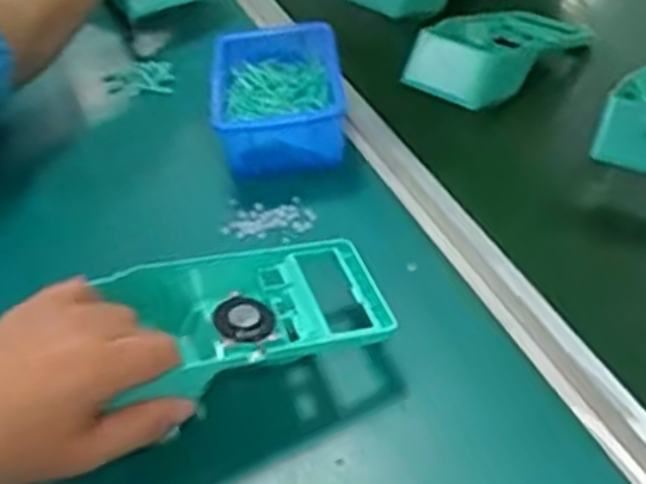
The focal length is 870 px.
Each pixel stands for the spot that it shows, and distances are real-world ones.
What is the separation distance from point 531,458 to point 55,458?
23.3cm

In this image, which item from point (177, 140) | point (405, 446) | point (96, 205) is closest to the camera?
point (405, 446)

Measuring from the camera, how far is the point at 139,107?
0.795m

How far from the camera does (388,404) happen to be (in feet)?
1.579

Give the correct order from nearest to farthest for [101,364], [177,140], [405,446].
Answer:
[101,364] → [405,446] → [177,140]

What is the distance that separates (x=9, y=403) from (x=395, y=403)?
200mm

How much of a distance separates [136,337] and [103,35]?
50.1cm

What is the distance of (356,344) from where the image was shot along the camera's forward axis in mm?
484

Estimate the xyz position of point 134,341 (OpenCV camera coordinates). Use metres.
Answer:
(-0.092, 0.048, 0.429)

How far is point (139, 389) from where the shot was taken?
430 mm

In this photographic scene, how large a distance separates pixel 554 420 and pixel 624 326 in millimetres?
175

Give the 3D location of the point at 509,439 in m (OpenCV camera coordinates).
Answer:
(0.097, 0.104, 0.459)

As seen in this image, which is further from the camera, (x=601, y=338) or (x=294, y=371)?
(x=601, y=338)

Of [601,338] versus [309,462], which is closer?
[309,462]

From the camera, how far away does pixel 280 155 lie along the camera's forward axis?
657 millimetres

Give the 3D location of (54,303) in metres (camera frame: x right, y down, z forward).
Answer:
(-0.133, 0.030, 0.437)

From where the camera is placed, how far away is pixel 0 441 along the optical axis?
39.2cm

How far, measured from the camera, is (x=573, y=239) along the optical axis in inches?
24.43

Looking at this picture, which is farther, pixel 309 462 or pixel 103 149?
pixel 103 149

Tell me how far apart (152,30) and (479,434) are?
54.3cm

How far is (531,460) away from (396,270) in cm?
15.7

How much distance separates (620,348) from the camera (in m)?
0.619

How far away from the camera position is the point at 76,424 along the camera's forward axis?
399mm
